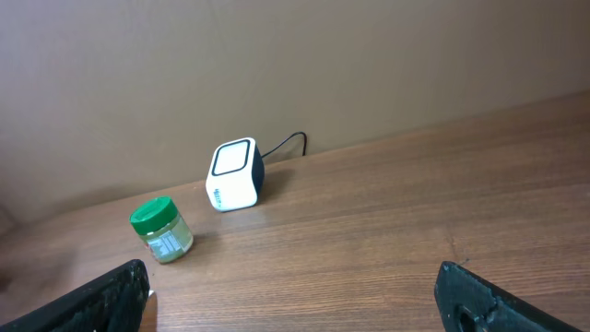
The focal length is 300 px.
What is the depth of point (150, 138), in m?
0.695
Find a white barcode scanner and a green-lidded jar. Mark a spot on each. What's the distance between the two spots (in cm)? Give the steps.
White barcode scanner: at (236, 170), depth ≈ 52.3 cm
Green-lidded jar: at (159, 224), depth ≈ 42.8 cm
Offset in the image plane ≈ 12.1 cm
Depth offset = 52.3 - 42.8 = 9.5 cm
Total distance = √(offset in the image plane² + depth offset²) = √(12.1² + 9.5²) = 15.4 cm
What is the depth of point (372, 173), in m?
0.495
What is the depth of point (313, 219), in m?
0.436
